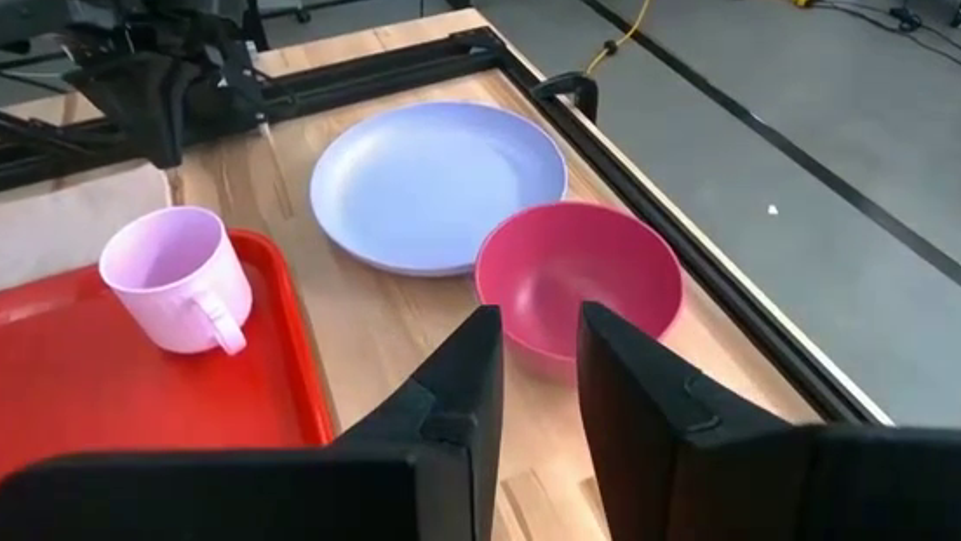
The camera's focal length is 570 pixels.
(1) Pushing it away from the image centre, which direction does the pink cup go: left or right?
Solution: Left.
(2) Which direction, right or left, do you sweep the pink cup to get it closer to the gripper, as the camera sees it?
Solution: Right.
